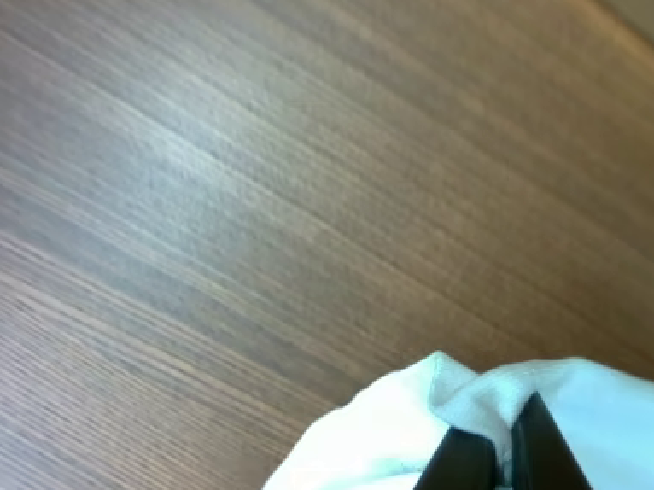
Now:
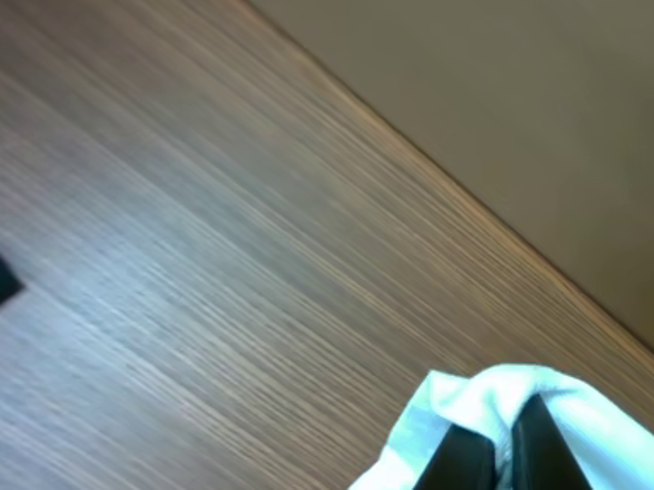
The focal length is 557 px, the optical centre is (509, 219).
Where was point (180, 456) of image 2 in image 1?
[177, 198]
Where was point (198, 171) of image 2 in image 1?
out of view
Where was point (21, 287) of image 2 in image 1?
out of view
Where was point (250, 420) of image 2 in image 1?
[245, 163]
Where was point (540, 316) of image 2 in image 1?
[570, 50]
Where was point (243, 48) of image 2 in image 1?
out of view
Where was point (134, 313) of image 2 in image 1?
[101, 51]
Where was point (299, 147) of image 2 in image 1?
out of view
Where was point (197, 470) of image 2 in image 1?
[197, 212]
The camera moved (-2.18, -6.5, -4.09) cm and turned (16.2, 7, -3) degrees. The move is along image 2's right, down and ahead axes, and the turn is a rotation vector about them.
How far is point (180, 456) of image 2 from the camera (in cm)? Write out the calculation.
In image 1: (177, 198)
Lens distortion: small
Without the rotation = (177, 198) rotated by (-16.2, -7, 3) degrees = (63, 342)
Parallax in x = 63 - 180 = -117 px
Pixels from centre = 63 - 509 = -446 px
Depth = (focal length * move right - pixels from centre * move ahead) / parallax = (557 * (-2.18) - (-446) * (-4.09)) / (-117) = (-1214.26 - 1824.14) / (-117) = -3038.4 / (-117) = 26.0 cm
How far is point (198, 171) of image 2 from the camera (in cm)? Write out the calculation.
In image 1: out of view, so can't triangulate
Depth by eye ~ 31.2 cm
